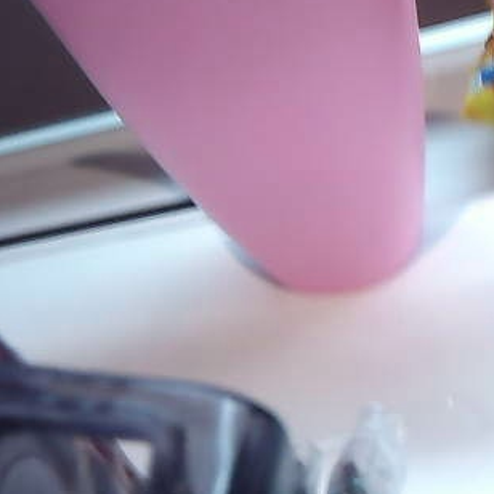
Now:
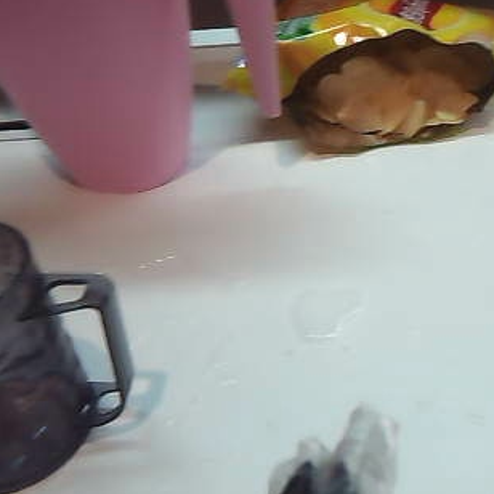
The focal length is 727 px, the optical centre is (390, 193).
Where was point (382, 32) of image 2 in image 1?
out of view
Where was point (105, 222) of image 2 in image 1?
[332, 345]
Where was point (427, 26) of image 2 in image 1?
out of view
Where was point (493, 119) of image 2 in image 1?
out of view
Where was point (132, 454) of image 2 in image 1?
out of view
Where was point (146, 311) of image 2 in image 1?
out of view
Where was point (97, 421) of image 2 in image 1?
out of view
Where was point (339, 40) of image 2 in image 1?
out of view
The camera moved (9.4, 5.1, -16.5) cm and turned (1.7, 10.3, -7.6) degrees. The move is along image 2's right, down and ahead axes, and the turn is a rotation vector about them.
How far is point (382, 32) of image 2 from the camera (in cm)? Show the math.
Match in image 1: out of view, so can't triangulate
Depth ≈ 52.0 cm
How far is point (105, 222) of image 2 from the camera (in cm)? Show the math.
Match in image 1: (332, 345)
Lens distortion: small
Without the rotation = (332, 345) rotated by (-1.7, -10.3, 7.6) degrees = (174, 355)
Disparity in y = 355 - 222 = 133 px
Pixels from centre = 355 - 193 = 162 px
Depth = (focal length · move down - pixels from centre · move ahead) / disparity = (727 · 5.1 - 162 · (-16.5)) / 133 = (3707.7 - (-2673)) / 133 = 6380.7 / 133 = 48.0 cm
